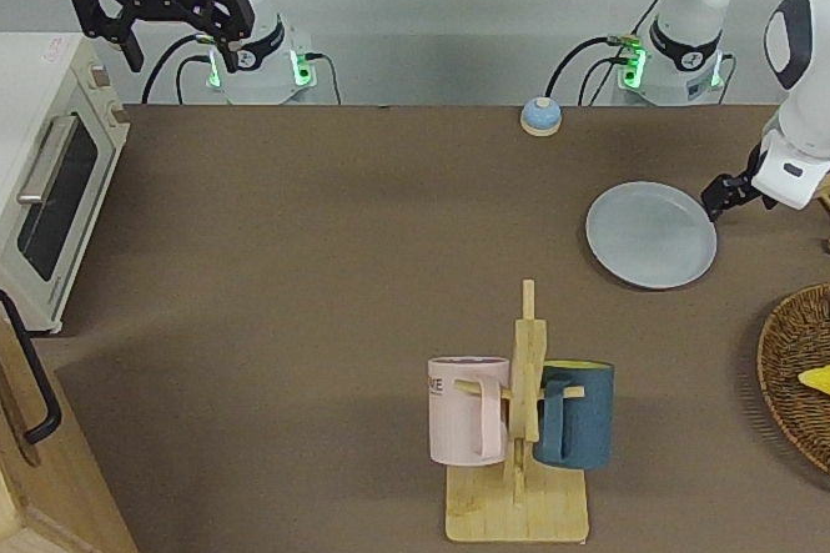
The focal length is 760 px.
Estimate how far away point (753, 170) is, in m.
0.950
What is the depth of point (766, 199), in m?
1.069
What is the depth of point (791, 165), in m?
0.866
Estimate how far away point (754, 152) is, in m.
0.945
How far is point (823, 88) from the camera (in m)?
0.786
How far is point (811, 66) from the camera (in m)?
0.806
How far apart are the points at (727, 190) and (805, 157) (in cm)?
12.0
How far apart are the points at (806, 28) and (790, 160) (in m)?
0.146
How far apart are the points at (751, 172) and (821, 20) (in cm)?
20.8
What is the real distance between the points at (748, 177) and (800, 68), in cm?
17.9
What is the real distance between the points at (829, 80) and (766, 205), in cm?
32.0
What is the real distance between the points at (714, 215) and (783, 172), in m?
0.182
